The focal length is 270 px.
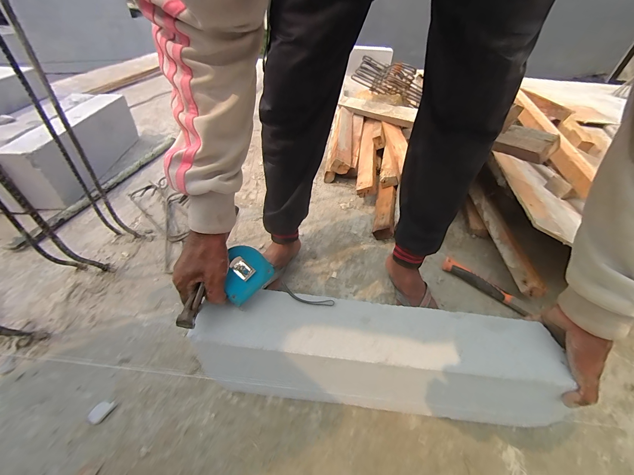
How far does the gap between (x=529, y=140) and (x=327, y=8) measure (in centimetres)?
56.4

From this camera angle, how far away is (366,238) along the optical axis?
842 mm

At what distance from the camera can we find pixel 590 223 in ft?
0.992

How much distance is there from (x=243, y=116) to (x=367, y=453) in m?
0.562

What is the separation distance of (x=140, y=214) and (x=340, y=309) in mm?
800

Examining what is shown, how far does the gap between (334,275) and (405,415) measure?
348 mm

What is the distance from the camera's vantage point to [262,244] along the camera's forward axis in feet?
2.603

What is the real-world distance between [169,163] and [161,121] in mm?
1464

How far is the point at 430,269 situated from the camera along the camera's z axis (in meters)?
0.744

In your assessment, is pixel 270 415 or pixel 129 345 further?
pixel 129 345

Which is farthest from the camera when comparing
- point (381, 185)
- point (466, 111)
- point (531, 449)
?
point (381, 185)

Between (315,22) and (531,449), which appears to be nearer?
(315,22)

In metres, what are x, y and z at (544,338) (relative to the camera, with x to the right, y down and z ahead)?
(0.346, 0.154, 0.406)

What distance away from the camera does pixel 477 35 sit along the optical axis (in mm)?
361

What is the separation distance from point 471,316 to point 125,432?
0.608 metres

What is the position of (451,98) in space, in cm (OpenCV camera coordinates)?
(21.6, -22.2, 42.8)

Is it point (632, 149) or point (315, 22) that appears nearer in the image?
point (632, 149)

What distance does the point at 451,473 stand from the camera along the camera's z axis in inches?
17.39

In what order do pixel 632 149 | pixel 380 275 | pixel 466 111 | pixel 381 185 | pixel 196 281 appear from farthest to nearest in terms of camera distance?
1. pixel 381 185
2. pixel 380 275
3. pixel 466 111
4. pixel 196 281
5. pixel 632 149

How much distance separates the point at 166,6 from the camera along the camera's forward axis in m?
0.239

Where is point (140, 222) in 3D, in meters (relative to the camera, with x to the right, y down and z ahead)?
(-0.551, -0.046, 0.834)

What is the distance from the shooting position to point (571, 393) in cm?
36.1

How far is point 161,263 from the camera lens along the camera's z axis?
72.1 centimetres
